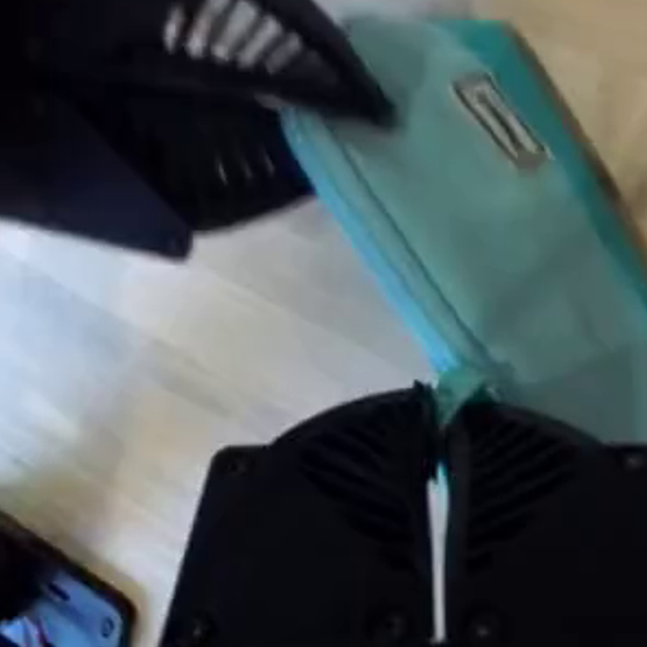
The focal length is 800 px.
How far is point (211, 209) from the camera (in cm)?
22.6
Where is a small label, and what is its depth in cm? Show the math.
Position in the image: (477, 91)
Opposite edges: (466, 77), (535, 165)
Size in the image = √((535 − 466)² + (165 − 77)²) = 112 px
Physical size ≈ 3.5 cm
Depth = focal length × physical size ÷ size in the image = 800 × 3.5 ÷ 112 = 25.0 cm
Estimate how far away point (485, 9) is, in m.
0.290
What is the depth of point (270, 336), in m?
0.359
